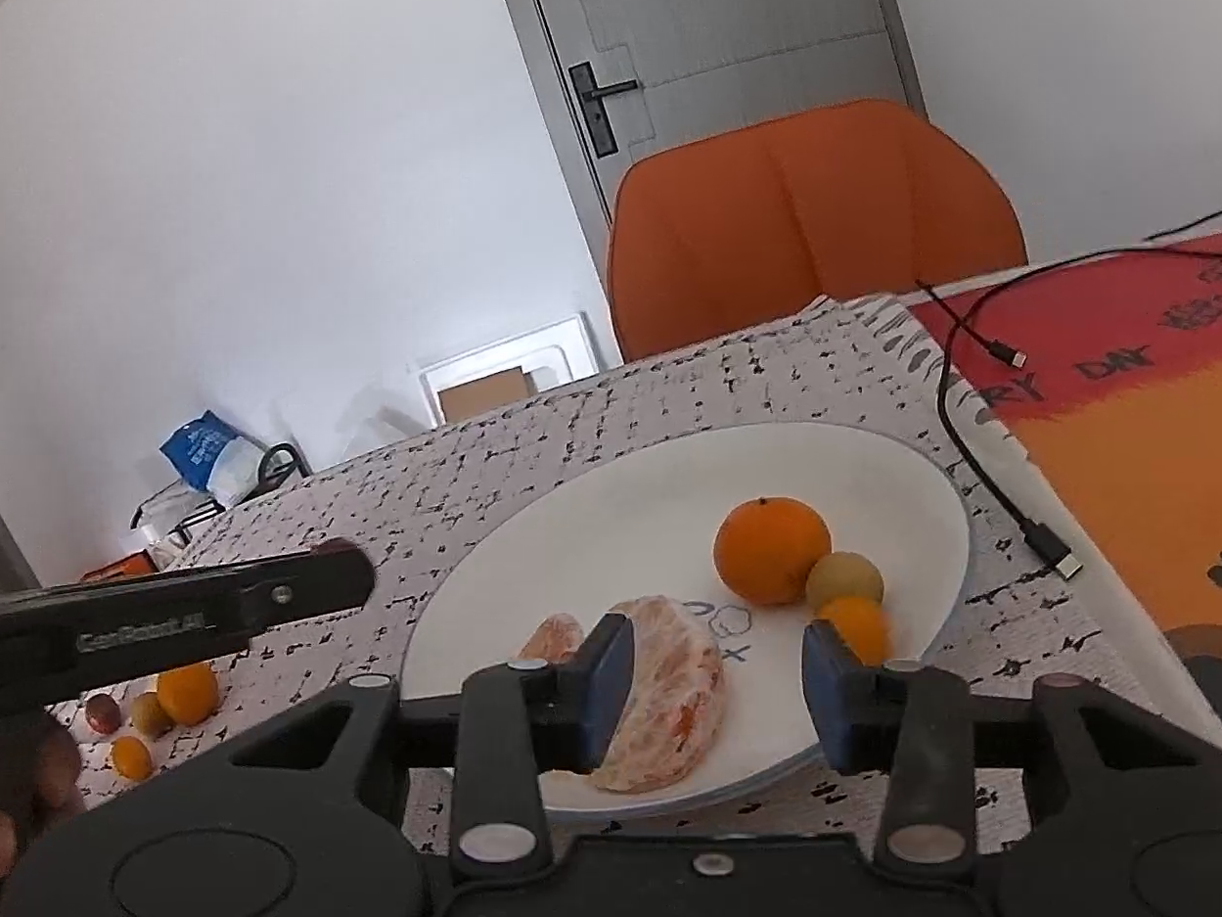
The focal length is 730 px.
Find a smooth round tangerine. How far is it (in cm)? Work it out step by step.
Location: (772, 544)
Endpoints: (741, 597), (797, 500)
Span in pixels = sqrt((797 - 741)^2 + (597 - 500)^2) = 112 px
Actual span: about 4.0 cm
Distance = focal length * actual span / span in pixels = 730 * 4.0 / 112 = 26.1 cm
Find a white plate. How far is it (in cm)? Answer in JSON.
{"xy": [631, 530], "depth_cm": 32.0}
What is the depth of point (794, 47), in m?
1.526
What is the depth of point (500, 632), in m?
0.278
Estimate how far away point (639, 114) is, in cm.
157.7
